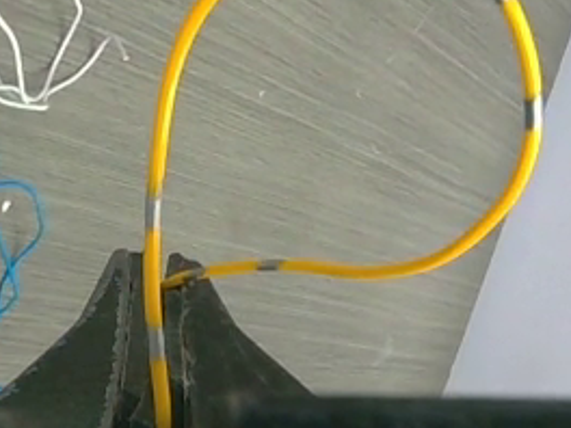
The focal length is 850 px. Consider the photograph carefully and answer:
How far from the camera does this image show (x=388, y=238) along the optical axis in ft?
2.107

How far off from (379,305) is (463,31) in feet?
0.702

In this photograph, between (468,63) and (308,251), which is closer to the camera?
(308,251)

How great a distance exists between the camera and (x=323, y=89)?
53.3 centimetres

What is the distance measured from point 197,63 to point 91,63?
7.1 centimetres

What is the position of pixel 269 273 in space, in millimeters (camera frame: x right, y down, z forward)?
(-11, 37, 542)

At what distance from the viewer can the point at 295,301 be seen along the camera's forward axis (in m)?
0.573

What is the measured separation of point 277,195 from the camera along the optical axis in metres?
0.527

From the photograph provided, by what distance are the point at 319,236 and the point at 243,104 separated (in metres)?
0.128

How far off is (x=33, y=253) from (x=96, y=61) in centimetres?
9.6

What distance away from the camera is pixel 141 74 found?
0.416 meters

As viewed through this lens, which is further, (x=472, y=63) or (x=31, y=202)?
(x=472, y=63)

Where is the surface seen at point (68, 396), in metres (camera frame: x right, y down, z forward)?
(-0.022, 0.018, 0.083)

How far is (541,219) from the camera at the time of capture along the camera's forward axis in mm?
810

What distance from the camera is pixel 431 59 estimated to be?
24.38 inches

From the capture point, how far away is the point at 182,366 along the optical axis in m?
0.093

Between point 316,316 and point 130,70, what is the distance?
0.828 feet

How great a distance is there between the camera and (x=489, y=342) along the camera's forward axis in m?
0.814

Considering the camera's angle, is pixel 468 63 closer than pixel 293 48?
No

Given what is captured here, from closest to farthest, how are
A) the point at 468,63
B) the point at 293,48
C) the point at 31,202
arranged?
the point at 31,202 < the point at 293,48 < the point at 468,63

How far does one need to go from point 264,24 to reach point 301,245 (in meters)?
0.154

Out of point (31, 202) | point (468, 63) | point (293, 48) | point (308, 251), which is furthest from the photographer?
point (468, 63)

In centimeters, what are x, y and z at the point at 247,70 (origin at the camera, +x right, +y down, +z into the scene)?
(-2.2, -8.1, 47.5)
